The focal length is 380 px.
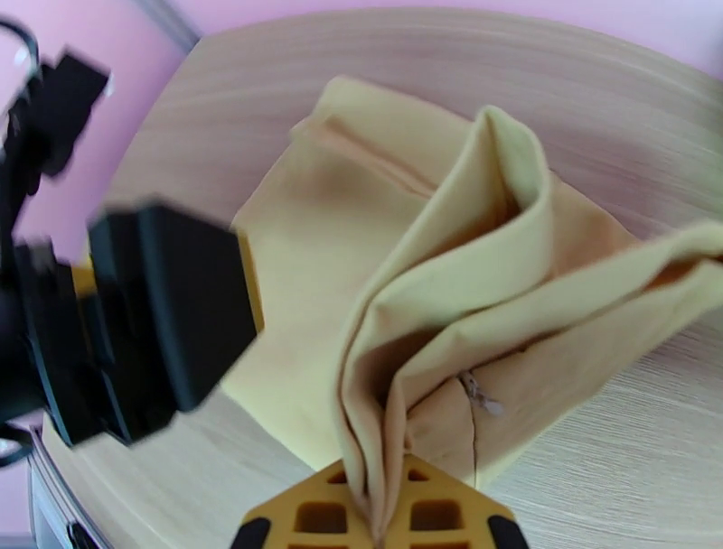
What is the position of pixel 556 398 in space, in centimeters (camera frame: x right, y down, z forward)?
(10.3, 6.5, 19.2)

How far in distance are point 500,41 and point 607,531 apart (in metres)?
0.403

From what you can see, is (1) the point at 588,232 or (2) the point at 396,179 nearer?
(1) the point at 588,232

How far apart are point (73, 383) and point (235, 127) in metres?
0.341

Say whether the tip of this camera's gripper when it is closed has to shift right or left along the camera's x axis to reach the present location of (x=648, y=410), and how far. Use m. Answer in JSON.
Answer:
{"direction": "right", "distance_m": 0.167}

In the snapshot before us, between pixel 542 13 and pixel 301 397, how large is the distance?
1.354 feet

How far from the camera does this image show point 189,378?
0.092 metres

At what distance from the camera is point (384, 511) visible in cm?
6.3

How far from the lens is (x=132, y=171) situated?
1.333 feet

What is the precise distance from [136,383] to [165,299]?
0.025m

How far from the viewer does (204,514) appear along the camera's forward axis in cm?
24.6

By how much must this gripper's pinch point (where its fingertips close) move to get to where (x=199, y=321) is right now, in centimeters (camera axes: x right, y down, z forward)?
(-5.1, -3.9, 0.8)

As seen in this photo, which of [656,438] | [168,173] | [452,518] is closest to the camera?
[452,518]

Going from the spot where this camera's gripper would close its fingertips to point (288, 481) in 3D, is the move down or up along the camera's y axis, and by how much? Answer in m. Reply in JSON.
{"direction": "down", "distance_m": 0.089}

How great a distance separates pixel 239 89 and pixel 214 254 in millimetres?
360

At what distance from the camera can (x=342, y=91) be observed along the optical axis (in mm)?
309

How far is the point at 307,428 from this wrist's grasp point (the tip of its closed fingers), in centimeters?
16.3

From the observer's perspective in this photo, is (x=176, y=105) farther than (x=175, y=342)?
Yes

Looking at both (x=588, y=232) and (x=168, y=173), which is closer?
(x=588, y=232)

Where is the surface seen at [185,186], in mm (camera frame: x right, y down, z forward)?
(-199, -103, 351)

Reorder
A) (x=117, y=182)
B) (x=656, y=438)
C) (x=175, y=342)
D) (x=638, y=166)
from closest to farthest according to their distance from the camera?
1. (x=175, y=342)
2. (x=656, y=438)
3. (x=638, y=166)
4. (x=117, y=182)

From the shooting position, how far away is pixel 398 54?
12.32 inches

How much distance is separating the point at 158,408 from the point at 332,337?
0.166 m

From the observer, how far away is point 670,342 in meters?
0.183

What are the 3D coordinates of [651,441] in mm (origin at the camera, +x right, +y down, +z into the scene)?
(171, 97, 171)

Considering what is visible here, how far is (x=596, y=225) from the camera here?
0.703 feet

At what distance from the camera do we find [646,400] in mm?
180
